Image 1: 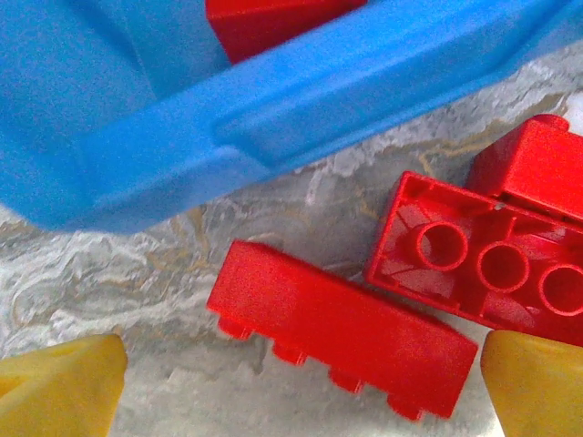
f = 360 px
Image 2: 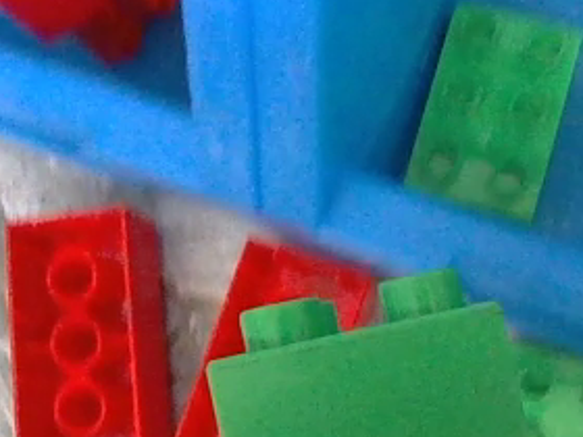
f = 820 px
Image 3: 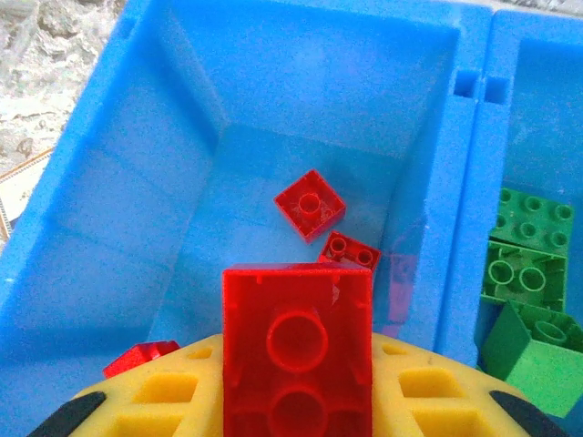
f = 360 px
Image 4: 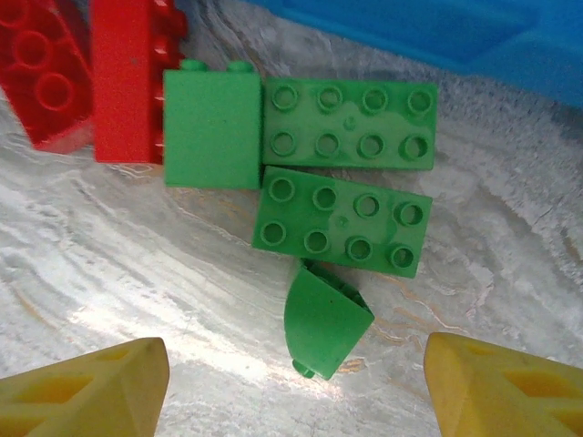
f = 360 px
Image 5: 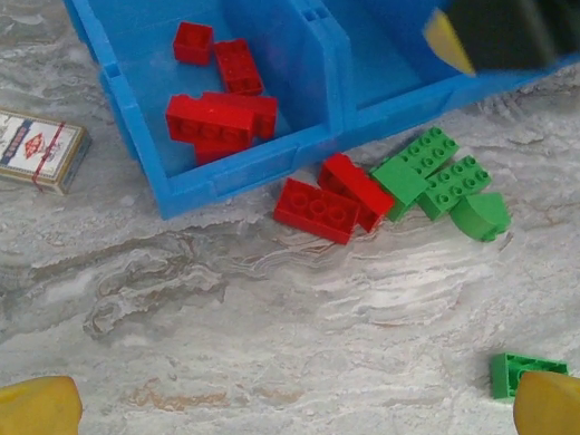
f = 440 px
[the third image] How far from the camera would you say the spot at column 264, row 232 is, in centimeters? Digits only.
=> 23.2
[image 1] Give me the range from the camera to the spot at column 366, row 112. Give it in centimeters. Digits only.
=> 8.6
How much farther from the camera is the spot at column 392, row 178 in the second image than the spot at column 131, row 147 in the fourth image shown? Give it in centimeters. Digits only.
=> 8.5
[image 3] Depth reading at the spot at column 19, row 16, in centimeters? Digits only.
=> 31.5
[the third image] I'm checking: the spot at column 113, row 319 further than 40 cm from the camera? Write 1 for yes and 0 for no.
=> 0
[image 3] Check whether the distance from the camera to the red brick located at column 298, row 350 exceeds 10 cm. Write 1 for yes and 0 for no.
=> 0
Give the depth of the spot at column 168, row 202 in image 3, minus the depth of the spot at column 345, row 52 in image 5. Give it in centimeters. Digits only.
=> -10.5
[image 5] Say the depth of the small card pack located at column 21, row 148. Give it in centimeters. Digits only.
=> 35.0
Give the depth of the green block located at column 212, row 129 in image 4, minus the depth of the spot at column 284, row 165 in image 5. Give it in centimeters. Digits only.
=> -23.3
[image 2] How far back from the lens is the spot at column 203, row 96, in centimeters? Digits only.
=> 14.7
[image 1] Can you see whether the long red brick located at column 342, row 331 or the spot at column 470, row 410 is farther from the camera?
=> spot at column 470, row 410
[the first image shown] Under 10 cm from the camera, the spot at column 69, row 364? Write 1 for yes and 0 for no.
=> 1
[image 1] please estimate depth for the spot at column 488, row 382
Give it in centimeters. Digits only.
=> 9.0
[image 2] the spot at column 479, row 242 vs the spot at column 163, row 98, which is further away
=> spot at column 163, row 98
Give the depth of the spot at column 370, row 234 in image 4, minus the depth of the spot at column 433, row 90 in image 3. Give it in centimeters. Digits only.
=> -3.1
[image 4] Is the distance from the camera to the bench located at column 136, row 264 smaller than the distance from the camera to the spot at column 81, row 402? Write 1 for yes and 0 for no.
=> 0
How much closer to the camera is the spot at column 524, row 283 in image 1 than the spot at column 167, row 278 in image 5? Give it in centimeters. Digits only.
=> 24.2
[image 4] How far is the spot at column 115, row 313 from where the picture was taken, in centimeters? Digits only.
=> 15.4
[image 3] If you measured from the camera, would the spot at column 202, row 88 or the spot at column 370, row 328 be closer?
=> spot at column 370, row 328
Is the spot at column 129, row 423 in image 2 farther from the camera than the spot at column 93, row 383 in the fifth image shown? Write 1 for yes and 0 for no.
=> 0
